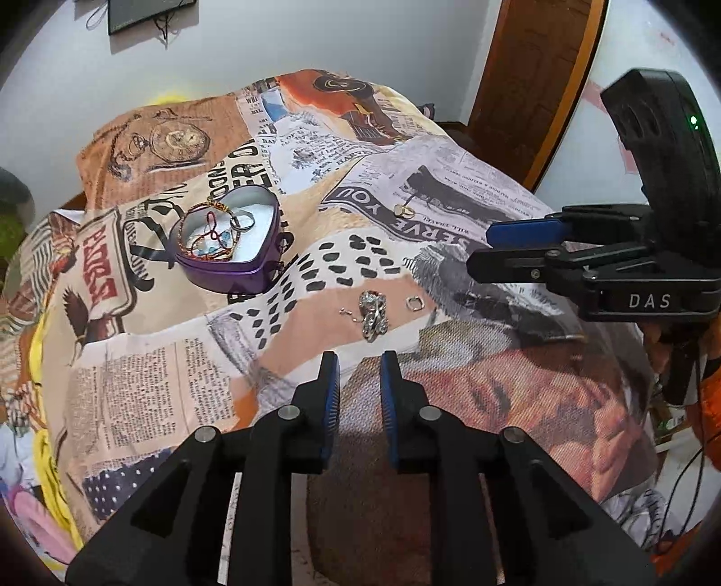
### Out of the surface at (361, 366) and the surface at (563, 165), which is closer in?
surface at (361, 366)

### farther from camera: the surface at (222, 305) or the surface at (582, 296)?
surface at (222, 305)

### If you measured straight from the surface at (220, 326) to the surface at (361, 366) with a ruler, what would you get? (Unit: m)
0.115

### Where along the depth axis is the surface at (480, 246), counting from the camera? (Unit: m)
0.202

